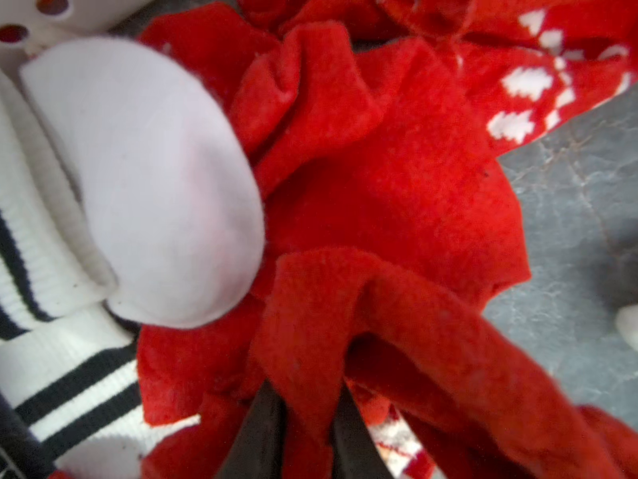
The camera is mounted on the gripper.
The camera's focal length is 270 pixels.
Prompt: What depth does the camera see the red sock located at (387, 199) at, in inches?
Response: roughly 3.2 in

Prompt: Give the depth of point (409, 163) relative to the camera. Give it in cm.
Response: roughly 7.8 cm

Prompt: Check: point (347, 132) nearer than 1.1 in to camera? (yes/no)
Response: no

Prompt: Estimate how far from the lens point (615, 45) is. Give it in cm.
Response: roughly 9.5 cm

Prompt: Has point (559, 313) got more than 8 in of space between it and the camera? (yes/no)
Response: no

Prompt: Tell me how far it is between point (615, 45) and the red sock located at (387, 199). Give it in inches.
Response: roughly 3.6 in

